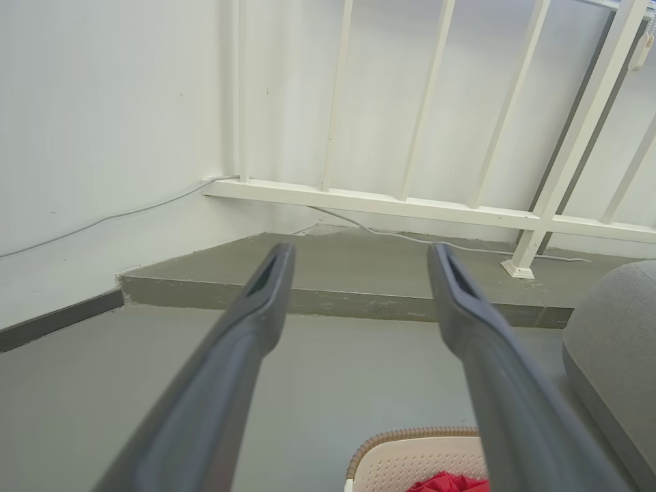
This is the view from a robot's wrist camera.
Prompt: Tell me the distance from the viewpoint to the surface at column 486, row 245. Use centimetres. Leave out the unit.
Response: 105.0

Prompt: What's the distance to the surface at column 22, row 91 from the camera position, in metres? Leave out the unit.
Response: 0.479

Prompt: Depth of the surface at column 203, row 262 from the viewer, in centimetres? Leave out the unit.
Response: 80.1

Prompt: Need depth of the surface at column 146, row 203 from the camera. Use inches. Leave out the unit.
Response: 27.0

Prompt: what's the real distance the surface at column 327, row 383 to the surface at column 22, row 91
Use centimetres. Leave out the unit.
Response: 67.7

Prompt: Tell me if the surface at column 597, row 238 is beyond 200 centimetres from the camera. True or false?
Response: False.

